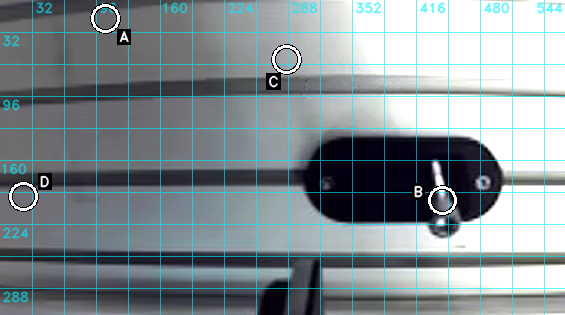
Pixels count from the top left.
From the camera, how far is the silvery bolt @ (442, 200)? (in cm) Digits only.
28.9

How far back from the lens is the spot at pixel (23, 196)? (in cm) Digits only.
36.4

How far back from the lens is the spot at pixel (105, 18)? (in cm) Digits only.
32.8

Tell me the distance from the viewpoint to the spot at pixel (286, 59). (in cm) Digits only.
32.3

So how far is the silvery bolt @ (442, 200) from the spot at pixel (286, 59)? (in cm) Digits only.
10.7

